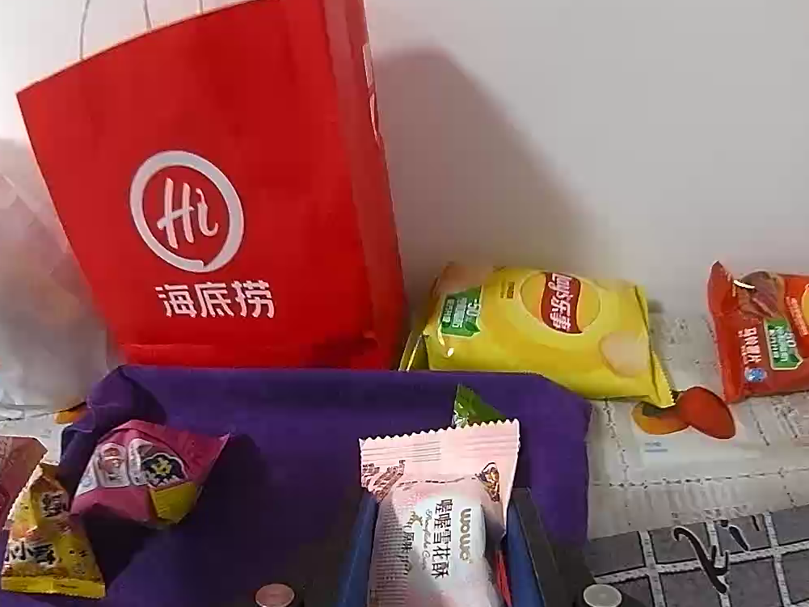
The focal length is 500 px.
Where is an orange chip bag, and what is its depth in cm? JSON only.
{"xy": [792, 336], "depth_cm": 32.5}
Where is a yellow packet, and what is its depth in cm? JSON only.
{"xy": [49, 546], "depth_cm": 21.2}
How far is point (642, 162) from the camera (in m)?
0.348
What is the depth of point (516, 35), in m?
0.291
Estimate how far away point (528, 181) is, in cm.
36.5
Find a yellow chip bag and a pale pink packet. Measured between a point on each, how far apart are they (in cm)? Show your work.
Yellow chip bag: pixel (542, 328), depth ~ 33.9 cm
Pale pink packet: pixel (441, 554), depth ~ 10.5 cm
Difference in the image plane ~ 10.1 cm
Depth difference = 33.9 - 10.5 = 23.4 cm
Straight-line distance = sqrt(difference in the image plane**2 + depth difference**2) = sqrt(10.1**2 + 23.4**2) = 25.5 cm
